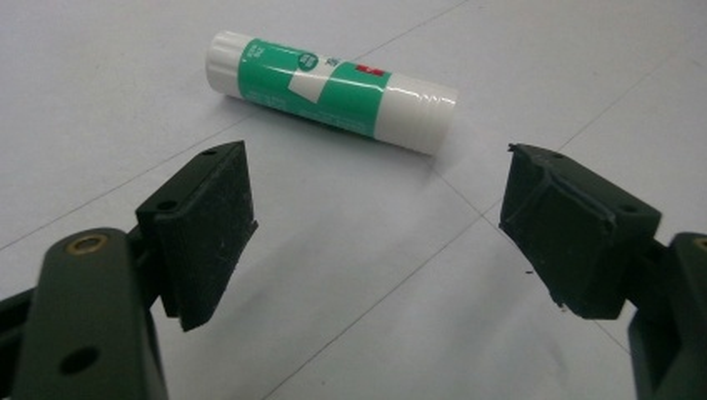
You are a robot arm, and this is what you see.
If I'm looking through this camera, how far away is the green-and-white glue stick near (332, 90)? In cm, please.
It's roughly 13.2 cm from the lens.

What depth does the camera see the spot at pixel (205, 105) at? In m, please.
0.155 m from the camera.

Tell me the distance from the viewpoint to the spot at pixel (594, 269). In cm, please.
7.2 cm or so.

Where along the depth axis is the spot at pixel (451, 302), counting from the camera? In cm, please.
The depth is 11.7 cm.

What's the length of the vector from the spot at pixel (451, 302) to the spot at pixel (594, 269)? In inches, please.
About 2.0 in apart.

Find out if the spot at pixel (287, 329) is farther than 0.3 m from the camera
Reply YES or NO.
NO

